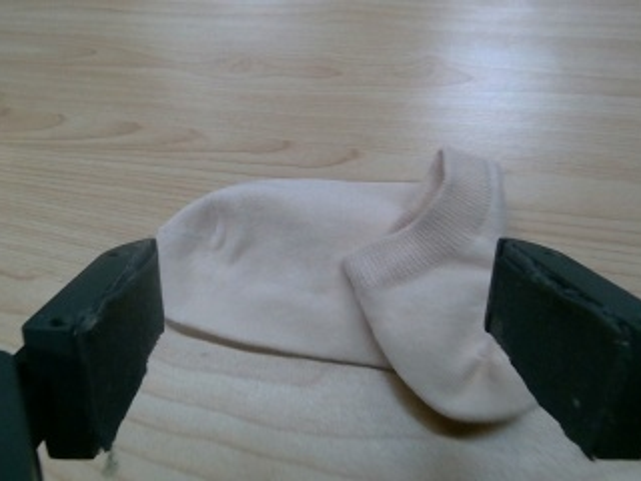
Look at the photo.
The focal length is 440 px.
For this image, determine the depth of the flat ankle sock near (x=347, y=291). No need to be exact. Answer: 6 in.
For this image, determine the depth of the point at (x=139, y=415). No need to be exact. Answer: 6 in.
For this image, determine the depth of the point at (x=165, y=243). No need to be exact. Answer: 7 in.
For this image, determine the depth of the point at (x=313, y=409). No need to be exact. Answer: 6 in.
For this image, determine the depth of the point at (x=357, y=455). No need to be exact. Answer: 5 in.
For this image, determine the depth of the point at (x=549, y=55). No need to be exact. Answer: 9 in.
